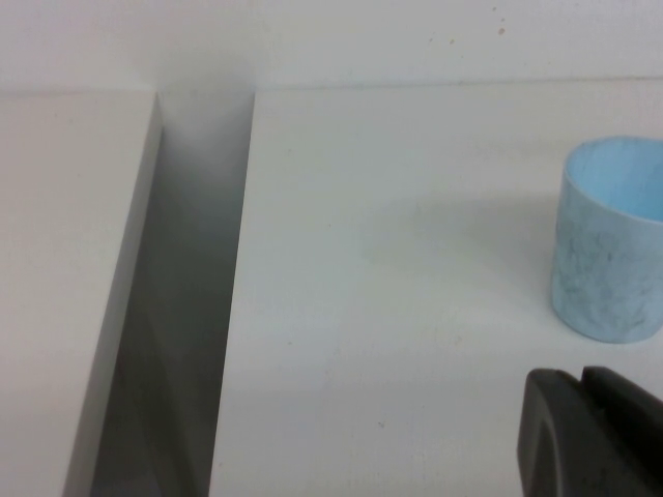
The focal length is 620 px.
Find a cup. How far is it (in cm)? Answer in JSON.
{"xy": [608, 243], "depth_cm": 28.4}
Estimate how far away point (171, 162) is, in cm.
62.0
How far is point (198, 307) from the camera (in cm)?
73.4
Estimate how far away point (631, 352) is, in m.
0.329
